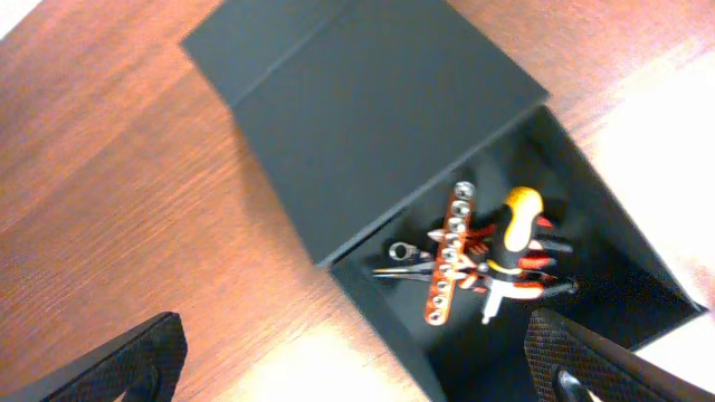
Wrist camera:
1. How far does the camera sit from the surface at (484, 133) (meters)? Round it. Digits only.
0.24
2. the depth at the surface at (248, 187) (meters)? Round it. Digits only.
0.35
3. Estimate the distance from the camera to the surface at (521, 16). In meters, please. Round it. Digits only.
0.30
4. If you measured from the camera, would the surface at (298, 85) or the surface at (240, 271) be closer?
surface at (298, 85)
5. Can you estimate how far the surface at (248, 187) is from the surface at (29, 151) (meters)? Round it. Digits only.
0.24
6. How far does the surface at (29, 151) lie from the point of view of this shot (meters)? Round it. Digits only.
0.38
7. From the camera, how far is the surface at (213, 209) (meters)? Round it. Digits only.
0.36
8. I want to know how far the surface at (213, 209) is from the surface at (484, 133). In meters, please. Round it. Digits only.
0.26
